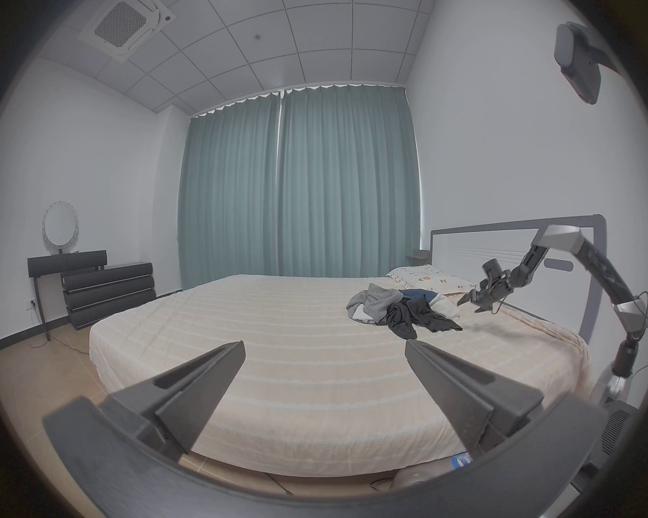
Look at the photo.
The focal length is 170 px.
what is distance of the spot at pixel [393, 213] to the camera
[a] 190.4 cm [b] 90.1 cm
a
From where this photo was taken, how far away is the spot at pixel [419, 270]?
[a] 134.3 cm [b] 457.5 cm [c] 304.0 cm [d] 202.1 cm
a
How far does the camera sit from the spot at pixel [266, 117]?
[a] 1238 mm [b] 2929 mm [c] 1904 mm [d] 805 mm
c
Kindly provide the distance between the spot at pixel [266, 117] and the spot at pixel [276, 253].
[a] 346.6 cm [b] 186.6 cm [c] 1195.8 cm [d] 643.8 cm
b
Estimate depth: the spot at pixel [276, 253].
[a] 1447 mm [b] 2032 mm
b
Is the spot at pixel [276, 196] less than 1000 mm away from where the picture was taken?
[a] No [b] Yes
a
